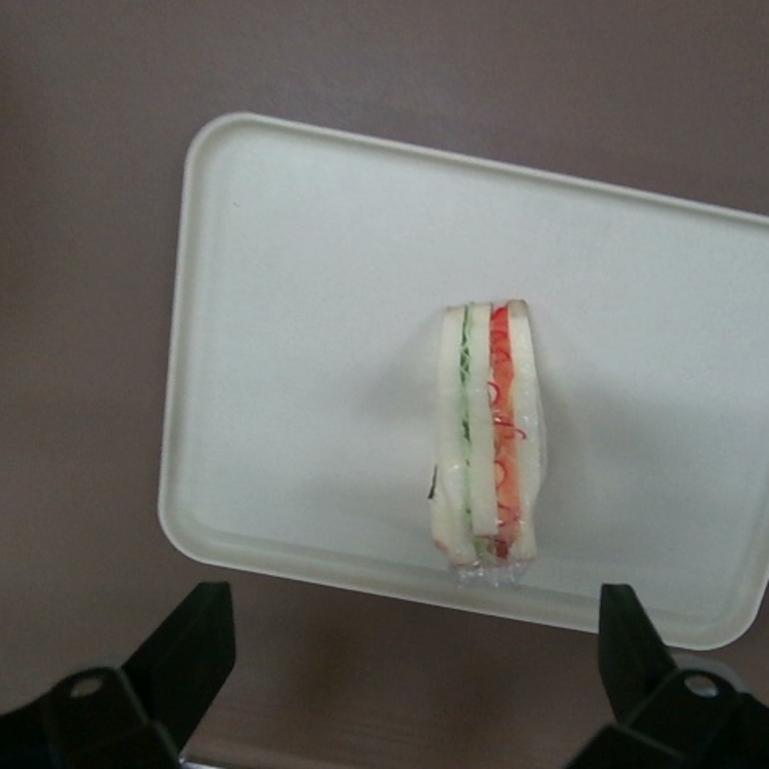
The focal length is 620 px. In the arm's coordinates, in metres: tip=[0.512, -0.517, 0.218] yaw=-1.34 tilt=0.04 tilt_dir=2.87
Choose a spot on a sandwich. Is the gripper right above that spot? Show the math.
Sandwich: pixel (489, 436)
Where the gripper would land: (446, 440)
Error right in the image ≈ 0.021 m
Error up in the image ≈ 0.002 m
Image right, in the arm's axes = (cos(yaw), sin(yaw)) = (cos(-1.34), sin(-1.34)) = (0.229, -0.973)
Image up, in the arm's axes = (-sin(yaw), cos(yaw)) = (0.973, 0.229)
Move = error right * image right + error up * image up = 0.021 * (0.229, -0.973) + 0.002 * (0.973, 0.229) = (0.007, -0.020) m
New position = tip + move = (0.512, -0.517) + (0.007, -0.020) = (0.519, -0.537) m
Distance to move = sqrt(0.007^2 + (-0.020)^2) = 0.021 m
Lined up (within 0.02 m)? 0.021 >= 0.02, so no
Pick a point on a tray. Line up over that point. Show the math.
Tray: pixel (285, 257)
Where the gripper would land: (446, 440)
Error right in the image ≈ -0.092 m
Error up in the image ≈ 0.089 m
Image right, in the arm's axes = (cos(yaw), sin(yaw)) = (cos(-1.34), sin(-1.34)) = (0.229, -0.973)
Image up, in the arm's axes = (-sin(yaw), cos(yaw)) = (0.973, 0.229)
Move = error right * image right + error up * image up = -0.092 * (0.229, -0.973) + 0.089 * (0.973, 0.229) = (0.066, 0.110) m
New position = tip + move = (0.512, -0.517) + (0.066, 0.110) = (0.578, -0.407) m
Distance to move = sqrt(0.066^2 + 0.110^2) = 0.128 m
Lined up before the move (within 0.02 m)? 0.128 >= 0.02, so no
